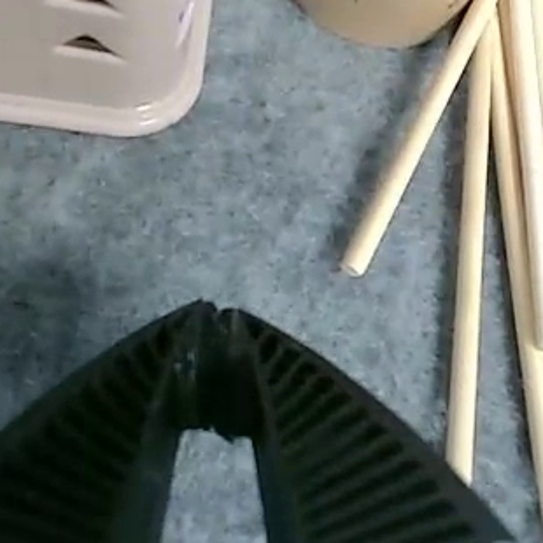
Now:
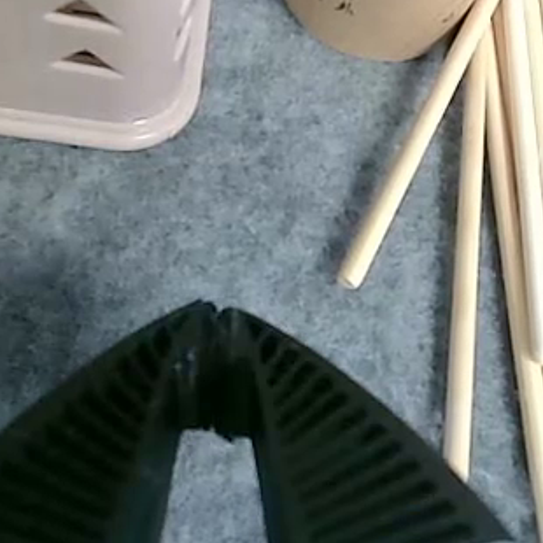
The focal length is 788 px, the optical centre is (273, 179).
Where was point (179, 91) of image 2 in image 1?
[182, 77]
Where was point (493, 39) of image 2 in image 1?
[498, 25]
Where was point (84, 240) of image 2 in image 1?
[87, 228]
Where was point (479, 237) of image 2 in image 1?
[483, 225]
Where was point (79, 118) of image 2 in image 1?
[81, 104]
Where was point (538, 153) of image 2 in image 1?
out of view
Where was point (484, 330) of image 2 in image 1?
[488, 318]
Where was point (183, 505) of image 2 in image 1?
[185, 492]
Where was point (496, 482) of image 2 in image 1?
[500, 470]
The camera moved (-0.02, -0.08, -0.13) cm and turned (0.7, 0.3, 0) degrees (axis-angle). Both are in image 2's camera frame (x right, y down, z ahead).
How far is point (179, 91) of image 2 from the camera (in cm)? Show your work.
Match in image 1: (182, 77)
Lens distortion: small
Without the rotation = (182, 77) rotated by (-0.7, -0.3, 0) degrees = (178, 87)
Disparity in y = 87 - 91 = -4 px, too small to triangulate
Depth ~ 18.7 cm
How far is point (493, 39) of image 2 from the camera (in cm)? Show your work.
Match in image 1: (498, 25)
Lens distortion: small
Without the rotation = (498, 25) rotated by (-0.7, -0.3, 0) degrees = (493, 35)
Disparity in y = 35 - 39 = -4 px, too small to triangulate
Depth ~ 21.1 cm
